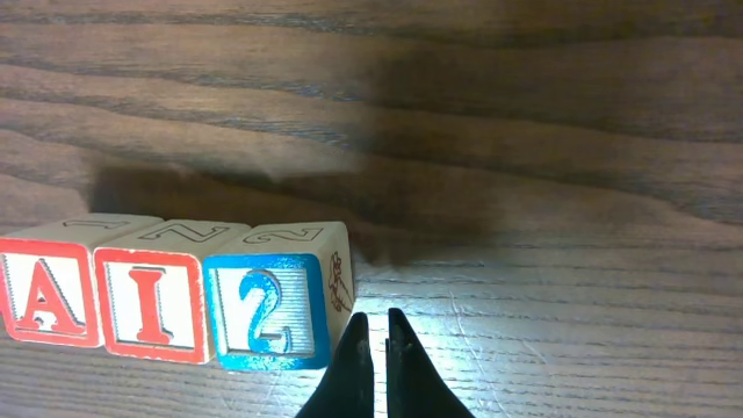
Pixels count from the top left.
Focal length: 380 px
Check whether the width of the block near (280, 282) is under 7 centimeters. yes
How much distance separates the camera from the block near (280, 282)? Give it in cm. 8.7
